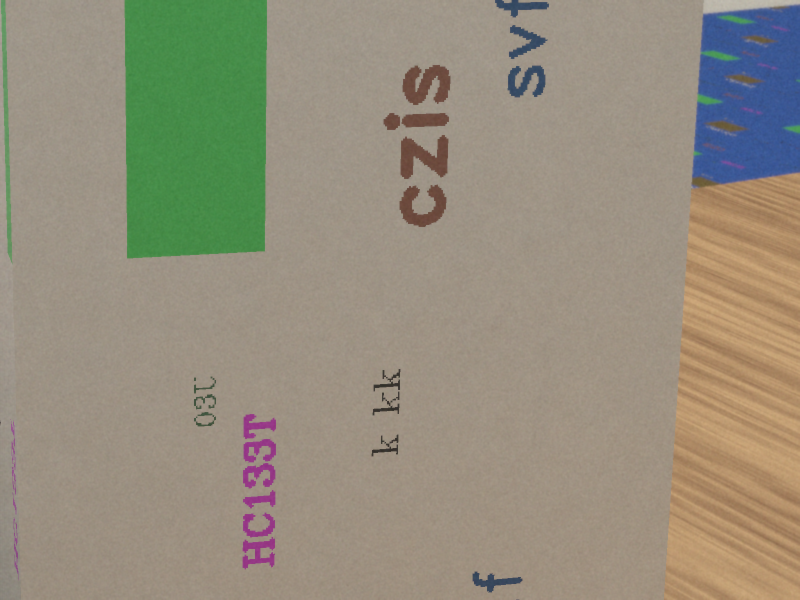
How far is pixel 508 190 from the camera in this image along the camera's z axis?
18.92 inches

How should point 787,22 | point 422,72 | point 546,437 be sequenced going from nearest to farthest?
point 422,72, point 546,437, point 787,22

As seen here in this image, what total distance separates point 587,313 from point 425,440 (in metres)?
0.04

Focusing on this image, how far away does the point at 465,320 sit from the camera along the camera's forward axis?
487 mm

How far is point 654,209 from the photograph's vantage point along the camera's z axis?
491mm

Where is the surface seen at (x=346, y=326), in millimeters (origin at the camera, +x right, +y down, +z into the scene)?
(-11, 6, 480)

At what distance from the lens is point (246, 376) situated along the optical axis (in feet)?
1.57

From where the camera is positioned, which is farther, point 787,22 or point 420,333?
point 787,22

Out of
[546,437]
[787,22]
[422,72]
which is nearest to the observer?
[422,72]

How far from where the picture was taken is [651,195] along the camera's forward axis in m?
0.49

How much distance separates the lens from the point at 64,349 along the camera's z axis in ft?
1.52

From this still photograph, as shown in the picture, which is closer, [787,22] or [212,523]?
[212,523]

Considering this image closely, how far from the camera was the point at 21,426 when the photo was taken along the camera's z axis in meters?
0.47

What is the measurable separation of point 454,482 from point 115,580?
0.08 m

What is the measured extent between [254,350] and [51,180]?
0.185 ft

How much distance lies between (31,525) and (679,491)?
279 mm

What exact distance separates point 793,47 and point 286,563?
17.235 ft

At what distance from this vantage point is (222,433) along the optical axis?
1.574ft

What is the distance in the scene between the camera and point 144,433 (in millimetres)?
475

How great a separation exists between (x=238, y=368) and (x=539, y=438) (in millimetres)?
70

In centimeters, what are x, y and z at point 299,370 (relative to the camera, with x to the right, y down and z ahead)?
(-2.1, 1.5, 48.0)

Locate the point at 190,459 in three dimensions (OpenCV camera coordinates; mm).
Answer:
(-44, 33, 479)
